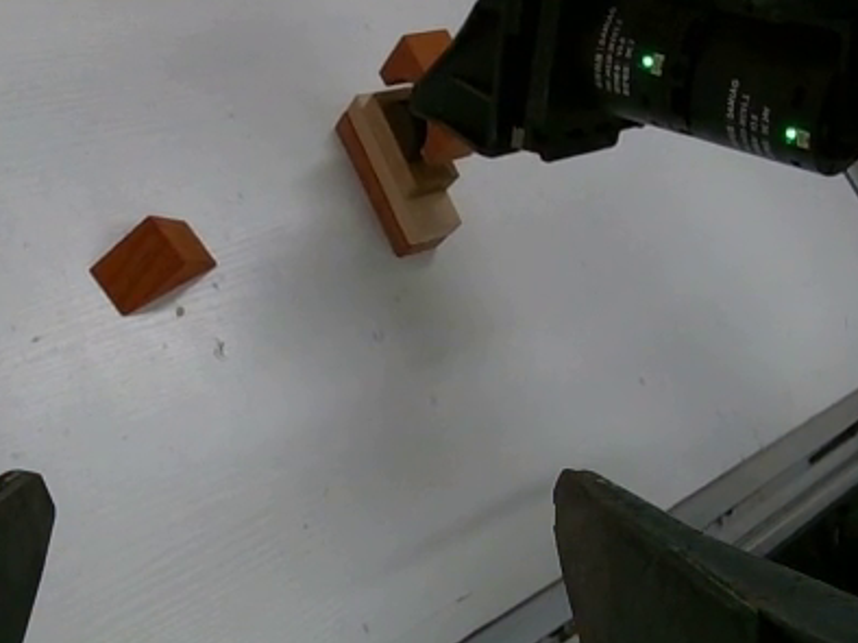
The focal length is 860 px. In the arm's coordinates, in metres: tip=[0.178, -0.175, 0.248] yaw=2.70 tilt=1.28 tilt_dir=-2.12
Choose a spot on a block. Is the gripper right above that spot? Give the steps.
Block: pixel (162, 256)
Where the gripper would land: (113, 627)
Offset right in the picture ≈ 0.004 m
Offset up in the picture ≈ 0.167 m
Picture right, in the arm's axes = (cos(yaw), sin(yaw)) = (cos(2.70), sin(2.70)) = (-0.904, 0.427)
Picture up, in the arm's axes = (-sin(yaw), cos(yaw)) = (-0.427, -0.904)
Move = offset right × picture right + offset up × picture up = 0.004 × (-0.904, 0.427) + 0.167 × (-0.427, -0.904) = (-0.075, -0.149) m
New position = tip + move = (0.178, -0.175) + (-0.075, -0.149) = (0.103, -0.324) m
Distance to move = √((-0.075)² + (-0.149)²) = 0.167 m
Lined up (within 0.02 m)? 0.167 ≥ 0.02, so no
